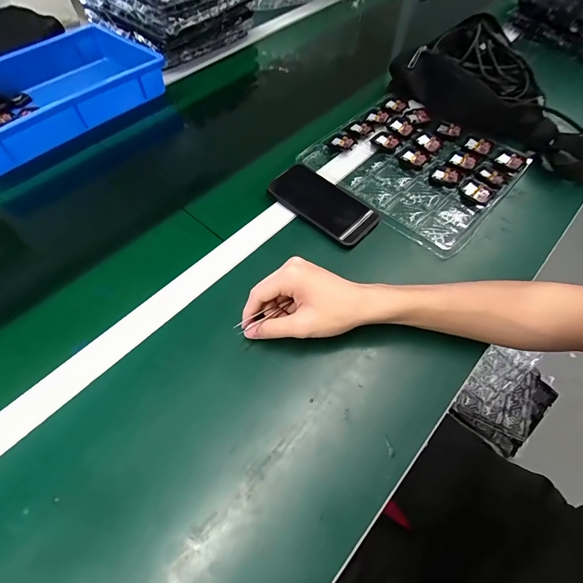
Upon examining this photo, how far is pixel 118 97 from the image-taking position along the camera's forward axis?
60.8 cm

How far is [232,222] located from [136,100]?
0.286 metres

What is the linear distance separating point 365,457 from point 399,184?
0.393 meters

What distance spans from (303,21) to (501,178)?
0.710 meters

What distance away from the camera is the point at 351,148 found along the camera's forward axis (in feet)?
1.848

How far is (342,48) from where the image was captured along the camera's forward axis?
103.5 cm

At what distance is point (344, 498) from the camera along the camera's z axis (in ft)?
1.041

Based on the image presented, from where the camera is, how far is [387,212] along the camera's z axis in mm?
499

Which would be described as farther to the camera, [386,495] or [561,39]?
[561,39]

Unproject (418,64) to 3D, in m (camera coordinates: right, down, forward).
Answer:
(0.226, -0.403, 0.607)

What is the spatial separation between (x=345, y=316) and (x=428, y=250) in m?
0.190

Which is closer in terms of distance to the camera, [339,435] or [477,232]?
[339,435]

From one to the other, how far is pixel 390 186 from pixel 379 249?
106 millimetres

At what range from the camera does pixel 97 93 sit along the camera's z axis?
57.9 cm

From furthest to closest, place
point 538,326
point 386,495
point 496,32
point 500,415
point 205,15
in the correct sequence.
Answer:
point 500,415 > point 205,15 > point 496,32 > point 538,326 > point 386,495

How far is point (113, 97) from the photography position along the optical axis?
60.2 cm

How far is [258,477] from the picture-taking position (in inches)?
12.75

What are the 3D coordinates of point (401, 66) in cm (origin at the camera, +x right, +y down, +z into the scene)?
(20.0, -41.1, 62.4)

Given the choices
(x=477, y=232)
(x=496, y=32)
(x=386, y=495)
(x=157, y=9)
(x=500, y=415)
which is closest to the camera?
(x=386, y=495)

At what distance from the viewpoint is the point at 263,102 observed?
932 mm

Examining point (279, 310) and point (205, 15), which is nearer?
point (279, 310)

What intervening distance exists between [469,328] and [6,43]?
3.144 feet

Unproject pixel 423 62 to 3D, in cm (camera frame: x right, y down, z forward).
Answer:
(23.2, -40.2, 60.2)
